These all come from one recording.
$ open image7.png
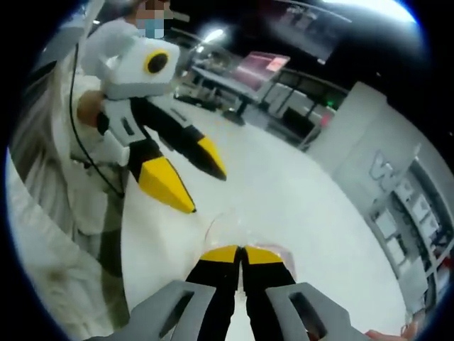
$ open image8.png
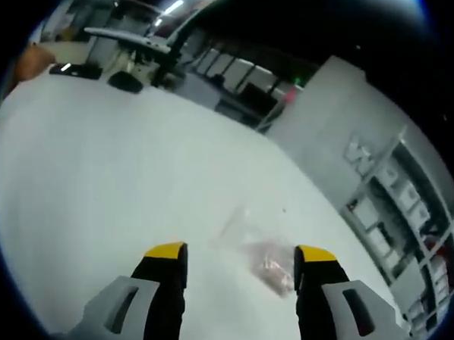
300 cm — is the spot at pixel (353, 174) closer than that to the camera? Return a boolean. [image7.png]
true
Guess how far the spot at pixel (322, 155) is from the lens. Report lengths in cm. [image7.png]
253.9 cm
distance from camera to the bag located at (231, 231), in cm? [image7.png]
16.9 cm
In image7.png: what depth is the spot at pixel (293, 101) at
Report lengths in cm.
347.1 cm
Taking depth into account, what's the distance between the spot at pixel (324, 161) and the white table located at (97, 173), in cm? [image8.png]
267.2 cm
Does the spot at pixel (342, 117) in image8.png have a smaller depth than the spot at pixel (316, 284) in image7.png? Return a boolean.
false
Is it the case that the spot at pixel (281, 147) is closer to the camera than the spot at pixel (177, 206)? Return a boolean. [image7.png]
false
